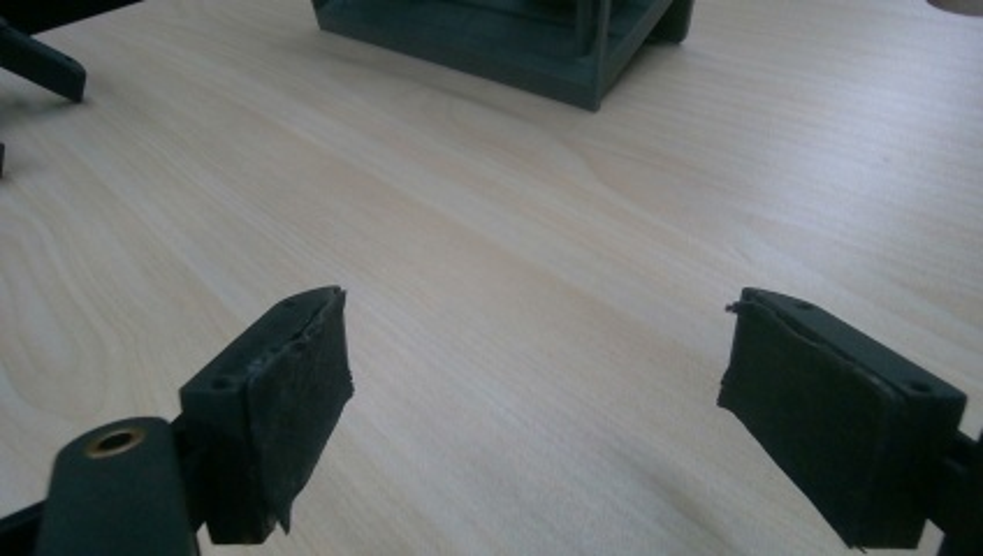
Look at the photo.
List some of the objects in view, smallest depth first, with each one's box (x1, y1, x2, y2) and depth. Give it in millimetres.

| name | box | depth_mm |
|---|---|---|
| black plastic part | [35, 417, 197, 556] | 63 |
| black plastic part | [176, 287, 352, 544] | 79 |
| black plastic part | [719, 290, 967, 549] | 81 |
| black plastic part | [313, 0, 693, 109] | 245 |

